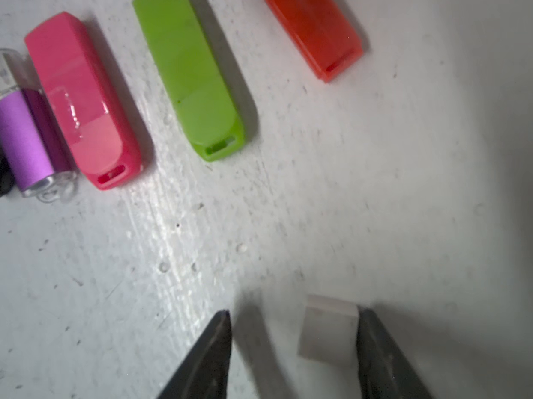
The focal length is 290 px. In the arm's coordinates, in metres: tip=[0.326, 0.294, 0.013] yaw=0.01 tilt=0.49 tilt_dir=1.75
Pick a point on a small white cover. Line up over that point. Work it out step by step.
Small white cover: at (328, 331)
Where the gripper would land: (294, 322)
Gap right in the image ~ 0.012 m
Gap up in the image ~ 0.000 m
Image right, in the arm's axes = (cos(yaw), sin(yaw)) = (cos(0.01), sin(0.01)) = (1.000, 0.010)
Image up, in the arm's axes = (-sin(yaw), cos(yaw)) = (-0.010, 1.000)
Move = gap right * image right + gap up * image up = 0.012 * (1.000, 0.010) + 0.000 * (-0.010, 1.000) = (0.012, 0.000) m
Target = tip + move = (0.326, 0.294) + (0.012, 0.000) = (0.338, 0.294) m
Distance to move = sqrt(0.012**2 + 0.000**2) = 0.012 m
Lined up before the move (within 0.02 m)? 0.012 < 0.02, so yes
